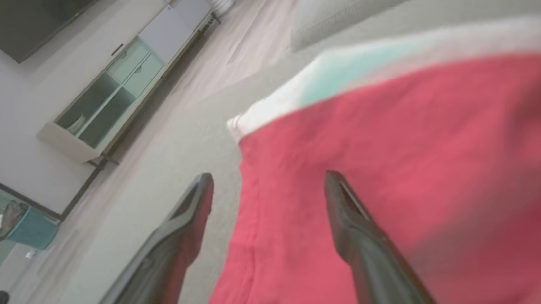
Comparing how far point (x=20, y=238) and point (x=204, y=57) are from the camera, the nearer is point (x=20, y=238).
Measured from the camera, the closer of point (x=307, y=40) and point (x=49, y=109) is point (x=307, y=40).
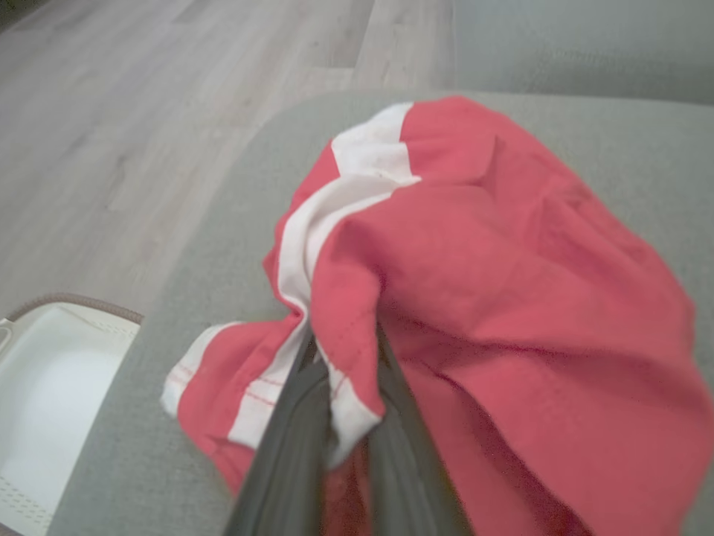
Comparing how far point (x=652, y=167) and the white basket near (x=16, y=401) are from the camera, the nearer is point (x=652, y=167).
Measured from the camera, the closer of point (x=224, y=129) and point (x=634, y=177) is point (x=634, y=177).
